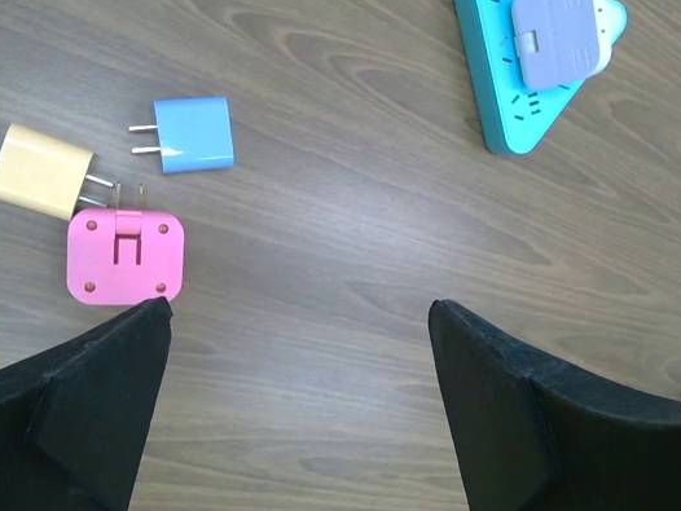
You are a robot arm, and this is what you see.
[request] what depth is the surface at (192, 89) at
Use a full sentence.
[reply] The surface at (192, 89) lies at roughly 31.1 centimeters from the camera.
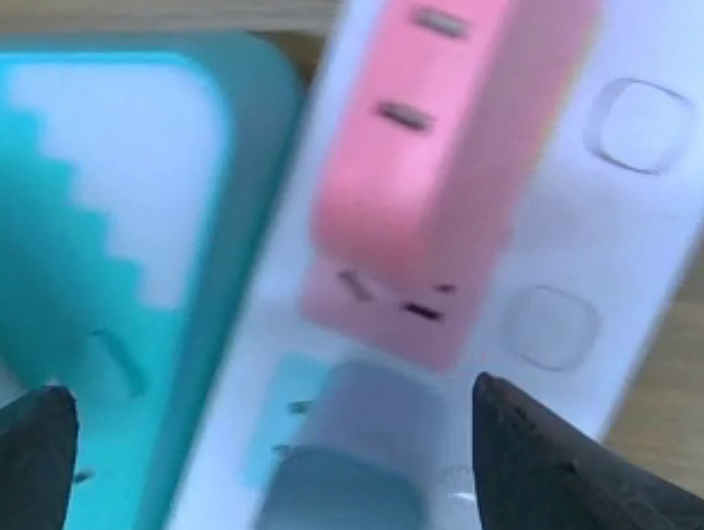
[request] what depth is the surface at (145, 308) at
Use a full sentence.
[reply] The surface at (145, 308) lies at roughly 18.4 centimeters from the camera.
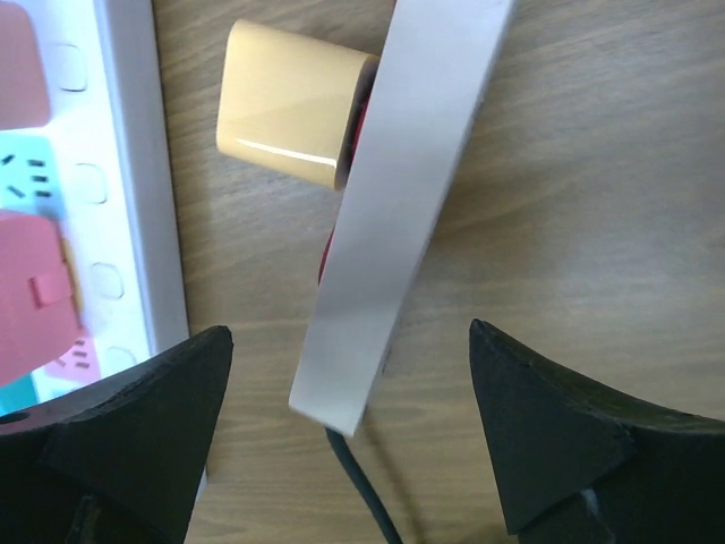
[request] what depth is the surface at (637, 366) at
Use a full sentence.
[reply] The surface at (637, 366) lies at roughly 19.1 centimeters from the camera.
